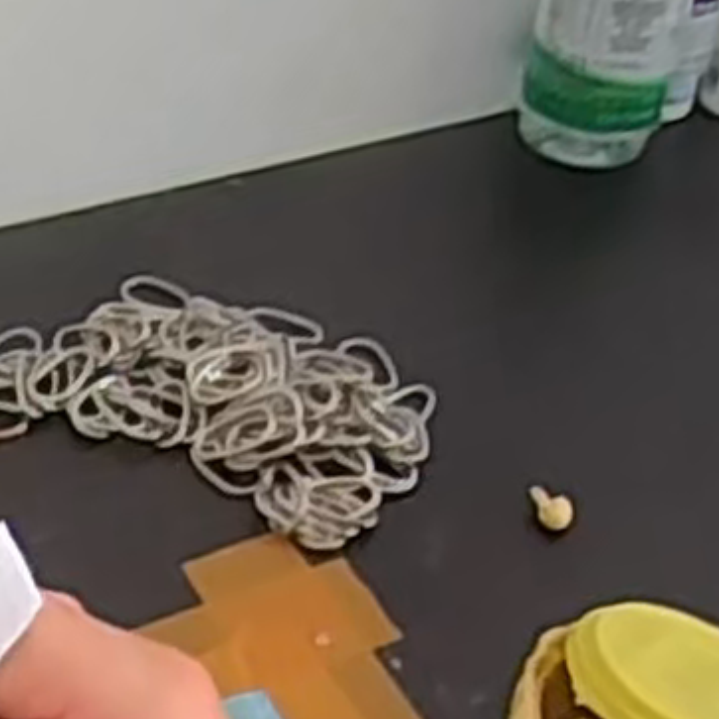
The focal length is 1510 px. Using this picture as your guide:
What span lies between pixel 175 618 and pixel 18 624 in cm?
29.0

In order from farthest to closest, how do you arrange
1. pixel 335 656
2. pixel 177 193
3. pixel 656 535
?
1. pixel 177 193
2. pixel 656 535
3. pixel 335 656

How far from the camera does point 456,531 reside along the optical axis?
0.558 metres

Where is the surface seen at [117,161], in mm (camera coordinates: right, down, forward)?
(-108, -88, 681)

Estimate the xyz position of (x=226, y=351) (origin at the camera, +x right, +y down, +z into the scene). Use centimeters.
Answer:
(-5.3, -0.3, 60.1)

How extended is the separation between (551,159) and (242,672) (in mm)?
372

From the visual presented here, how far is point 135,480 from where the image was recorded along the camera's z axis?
1.839 ft

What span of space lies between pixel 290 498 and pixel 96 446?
3.18 inches

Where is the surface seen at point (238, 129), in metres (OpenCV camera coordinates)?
(-0.056, -0.104, 0.703)

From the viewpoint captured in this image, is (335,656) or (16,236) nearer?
(335,656)

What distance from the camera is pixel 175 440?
574mm

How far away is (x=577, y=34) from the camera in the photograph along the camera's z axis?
28.36 inches

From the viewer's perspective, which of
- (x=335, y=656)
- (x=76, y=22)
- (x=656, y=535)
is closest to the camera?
(x=335, y=656)

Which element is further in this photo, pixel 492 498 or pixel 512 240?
pixel 512 240

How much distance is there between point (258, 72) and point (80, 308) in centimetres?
14.2

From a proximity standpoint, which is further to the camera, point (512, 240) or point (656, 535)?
point (512, 240)

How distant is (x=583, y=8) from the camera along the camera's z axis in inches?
28.06

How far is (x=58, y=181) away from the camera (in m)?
0.671

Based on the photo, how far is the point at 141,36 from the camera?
0.660 m

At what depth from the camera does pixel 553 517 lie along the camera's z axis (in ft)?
1.844

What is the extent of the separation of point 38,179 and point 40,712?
1.539 ft

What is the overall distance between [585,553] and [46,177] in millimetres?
288

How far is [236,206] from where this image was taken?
70.4cm
